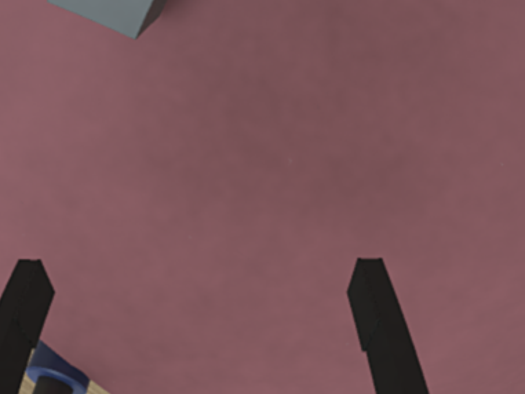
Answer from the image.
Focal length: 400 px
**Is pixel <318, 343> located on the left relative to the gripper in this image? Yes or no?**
no

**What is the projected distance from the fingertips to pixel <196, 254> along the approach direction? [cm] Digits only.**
12.0

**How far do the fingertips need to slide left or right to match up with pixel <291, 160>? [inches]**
1.9 right

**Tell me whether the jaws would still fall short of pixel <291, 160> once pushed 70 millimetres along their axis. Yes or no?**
yes

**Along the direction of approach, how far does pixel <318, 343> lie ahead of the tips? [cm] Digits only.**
11.6

